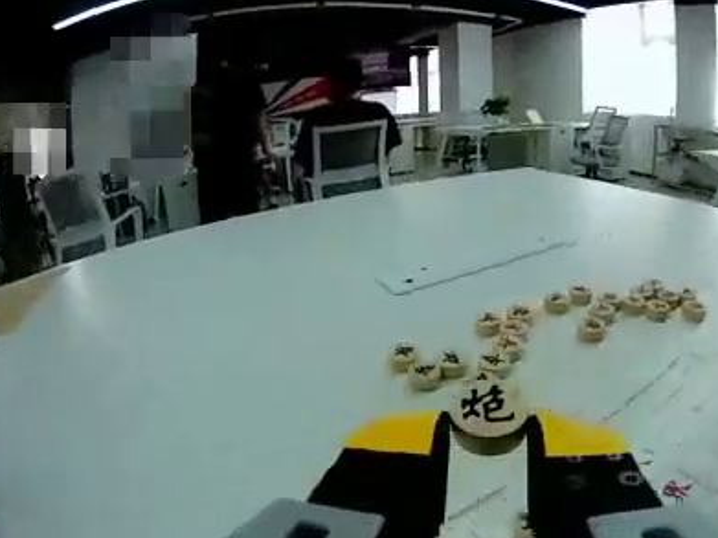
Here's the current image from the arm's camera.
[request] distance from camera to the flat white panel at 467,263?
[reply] 1.7 feet.
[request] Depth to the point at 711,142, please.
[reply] 9.3 feet.
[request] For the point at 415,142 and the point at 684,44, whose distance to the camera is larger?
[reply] The point at 415,142.
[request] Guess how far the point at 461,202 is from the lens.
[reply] 2.7 feet.
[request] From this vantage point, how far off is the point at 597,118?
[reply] 11.5 feet.
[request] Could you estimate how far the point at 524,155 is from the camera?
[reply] 13.4 feet.
